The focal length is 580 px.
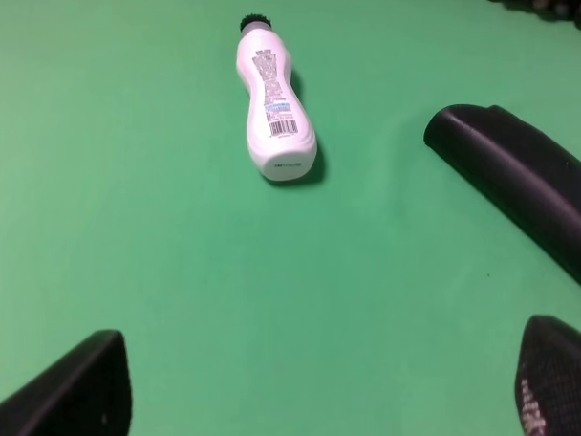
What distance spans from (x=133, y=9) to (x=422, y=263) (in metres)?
0.32

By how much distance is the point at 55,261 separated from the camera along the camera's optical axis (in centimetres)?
32.9

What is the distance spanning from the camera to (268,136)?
0.34m

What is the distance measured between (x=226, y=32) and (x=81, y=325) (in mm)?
260

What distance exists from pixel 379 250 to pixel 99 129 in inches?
8.11

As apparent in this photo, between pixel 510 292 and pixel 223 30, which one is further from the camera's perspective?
pixel 223 30

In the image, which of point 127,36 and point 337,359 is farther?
point 127,36

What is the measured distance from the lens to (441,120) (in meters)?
0.35

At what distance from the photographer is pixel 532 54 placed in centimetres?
43.5

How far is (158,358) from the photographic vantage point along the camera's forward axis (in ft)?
0.96

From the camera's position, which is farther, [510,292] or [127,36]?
[127,36]

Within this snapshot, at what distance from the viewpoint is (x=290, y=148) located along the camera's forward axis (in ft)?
1.11

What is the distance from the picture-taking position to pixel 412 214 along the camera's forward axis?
0.35 metres

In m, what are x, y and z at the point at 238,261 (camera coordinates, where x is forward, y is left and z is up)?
(0.328, 0.029, -0.025)

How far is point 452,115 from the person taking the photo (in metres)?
0.35

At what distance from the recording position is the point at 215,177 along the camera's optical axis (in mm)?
368

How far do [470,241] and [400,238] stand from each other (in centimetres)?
4.0

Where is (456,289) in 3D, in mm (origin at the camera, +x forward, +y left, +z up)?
(315, -90, -39)

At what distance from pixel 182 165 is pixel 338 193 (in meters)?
0.10

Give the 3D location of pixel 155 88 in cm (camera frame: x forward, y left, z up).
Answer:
(42.1, 9.7, 9.3)

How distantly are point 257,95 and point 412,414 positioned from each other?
0.672ft
